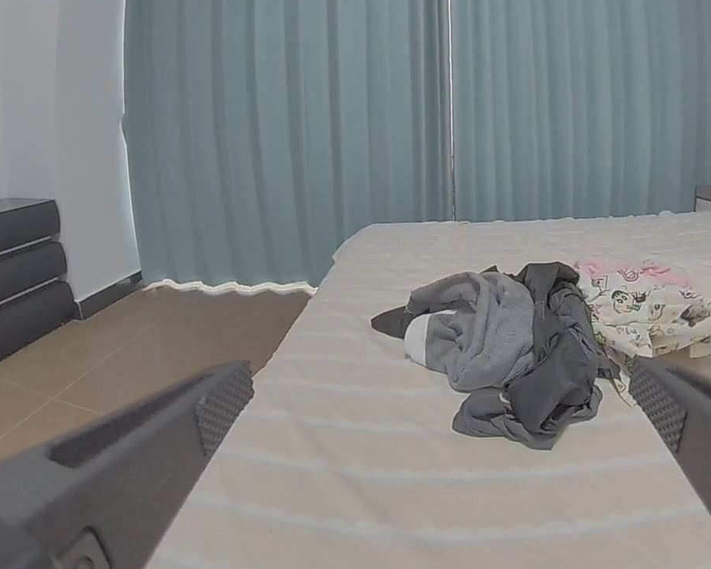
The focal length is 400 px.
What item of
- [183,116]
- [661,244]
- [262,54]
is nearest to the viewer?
[661,244]

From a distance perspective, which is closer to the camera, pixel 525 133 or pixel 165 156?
pixel 525 133

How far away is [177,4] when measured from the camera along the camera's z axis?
1.627 metres

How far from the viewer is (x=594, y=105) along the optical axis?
1.448m

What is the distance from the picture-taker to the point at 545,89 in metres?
1.468

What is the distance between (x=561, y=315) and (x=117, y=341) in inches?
68.71

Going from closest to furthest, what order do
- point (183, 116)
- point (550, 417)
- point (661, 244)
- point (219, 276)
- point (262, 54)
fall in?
point (550, 417) < point (661, 244) < point (262, 54) < point (183, 116) < point (219, 276)

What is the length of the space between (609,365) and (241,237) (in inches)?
69.59

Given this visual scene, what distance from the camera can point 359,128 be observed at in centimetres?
167.8

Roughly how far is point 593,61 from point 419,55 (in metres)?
0.797

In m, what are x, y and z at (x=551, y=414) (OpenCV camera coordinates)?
(0.220, 0.163, 0.445)

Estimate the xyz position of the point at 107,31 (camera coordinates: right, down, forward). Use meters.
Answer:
(-1.310, -1.139, 1.630)

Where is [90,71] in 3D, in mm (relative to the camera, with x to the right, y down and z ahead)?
(-1320, -906, 1617)

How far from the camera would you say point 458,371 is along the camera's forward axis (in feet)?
1.864

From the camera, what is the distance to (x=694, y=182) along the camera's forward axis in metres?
1.505

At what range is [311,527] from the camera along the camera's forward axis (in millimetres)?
385

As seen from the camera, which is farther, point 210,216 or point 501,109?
point 210,216

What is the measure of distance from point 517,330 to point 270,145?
1.566 m

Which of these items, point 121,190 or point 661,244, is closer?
point 661,244

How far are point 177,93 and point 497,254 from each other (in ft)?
5.534

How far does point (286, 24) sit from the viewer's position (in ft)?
5.174

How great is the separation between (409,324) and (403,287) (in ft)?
0.683

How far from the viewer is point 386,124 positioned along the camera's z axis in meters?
1.650
